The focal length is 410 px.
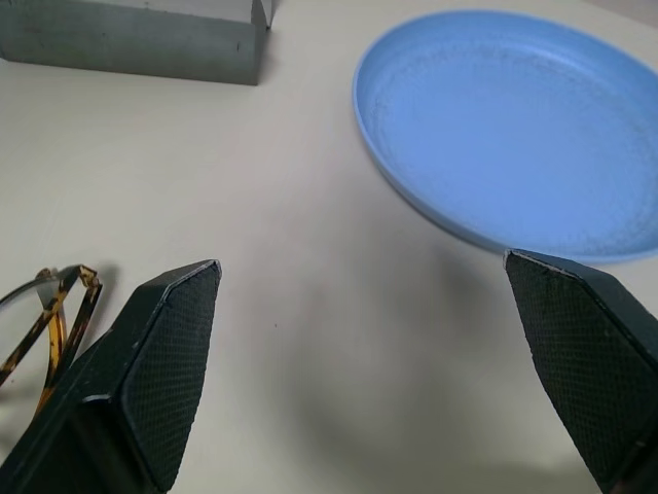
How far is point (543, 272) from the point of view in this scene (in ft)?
0.283

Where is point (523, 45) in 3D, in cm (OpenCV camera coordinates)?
(13.8, -13.9, 27.8)

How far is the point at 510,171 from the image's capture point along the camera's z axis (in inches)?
8.93

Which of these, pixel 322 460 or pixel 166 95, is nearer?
pixel 322 460

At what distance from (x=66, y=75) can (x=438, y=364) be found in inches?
10.44

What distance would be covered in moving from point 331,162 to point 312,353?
10.7 cm

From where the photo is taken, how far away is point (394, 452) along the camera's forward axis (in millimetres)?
142

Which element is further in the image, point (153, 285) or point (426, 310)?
point (426, 310)

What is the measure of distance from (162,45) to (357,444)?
233mm

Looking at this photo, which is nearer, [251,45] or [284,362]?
[284,362]

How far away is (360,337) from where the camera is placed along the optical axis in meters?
0.166

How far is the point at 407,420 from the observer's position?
0.149 metres

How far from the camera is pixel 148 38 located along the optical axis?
0.232m

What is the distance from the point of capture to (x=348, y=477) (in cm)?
13.6

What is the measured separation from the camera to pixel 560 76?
0.896ft

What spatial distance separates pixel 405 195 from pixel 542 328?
0.123 metres

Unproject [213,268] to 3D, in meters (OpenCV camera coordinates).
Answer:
(-0.026, 0.005, 0.096)

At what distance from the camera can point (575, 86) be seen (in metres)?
0.270

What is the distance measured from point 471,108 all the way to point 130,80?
0.212 metres

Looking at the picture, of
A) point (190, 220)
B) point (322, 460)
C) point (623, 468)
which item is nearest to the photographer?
point (623, 468)

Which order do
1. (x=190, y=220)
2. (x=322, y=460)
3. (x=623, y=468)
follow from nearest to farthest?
(x=623, y=468) → (x=322, y=460) → (x=190, y=220)

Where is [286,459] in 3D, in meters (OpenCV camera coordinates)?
(-0.013, 0.072, 0.136)

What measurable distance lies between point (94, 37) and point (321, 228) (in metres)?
0.178
